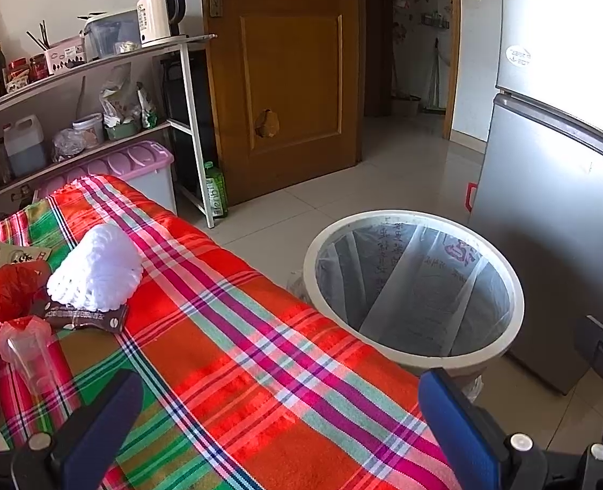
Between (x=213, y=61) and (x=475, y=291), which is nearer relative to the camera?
(x=475, y=291)

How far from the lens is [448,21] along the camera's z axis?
2.694 meters

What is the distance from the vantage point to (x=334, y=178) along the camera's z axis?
1614 mm

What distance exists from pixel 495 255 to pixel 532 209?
361mm

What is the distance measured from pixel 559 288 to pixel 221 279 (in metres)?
0.706

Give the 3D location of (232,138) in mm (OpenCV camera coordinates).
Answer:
(-265, -422, 1237)

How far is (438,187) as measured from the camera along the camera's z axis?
1.608m

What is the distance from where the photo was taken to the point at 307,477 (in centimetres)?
12.7

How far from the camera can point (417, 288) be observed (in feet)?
1.436

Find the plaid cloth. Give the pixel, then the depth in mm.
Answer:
[263,389], 169 mm

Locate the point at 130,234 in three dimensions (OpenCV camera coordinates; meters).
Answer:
(-0.171, -0.014, 0.300)

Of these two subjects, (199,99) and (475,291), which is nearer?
(475,291)

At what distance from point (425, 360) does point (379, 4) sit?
9.858 ft

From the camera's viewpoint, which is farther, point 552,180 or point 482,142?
point 482,142

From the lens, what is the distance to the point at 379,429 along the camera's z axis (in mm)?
150

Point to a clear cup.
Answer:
[30,352]

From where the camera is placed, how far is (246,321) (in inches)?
8.28

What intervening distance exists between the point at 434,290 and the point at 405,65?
3136 millimetres

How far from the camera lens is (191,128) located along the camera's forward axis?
1014mm

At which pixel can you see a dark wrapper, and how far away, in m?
(83, 320), 0.200 m
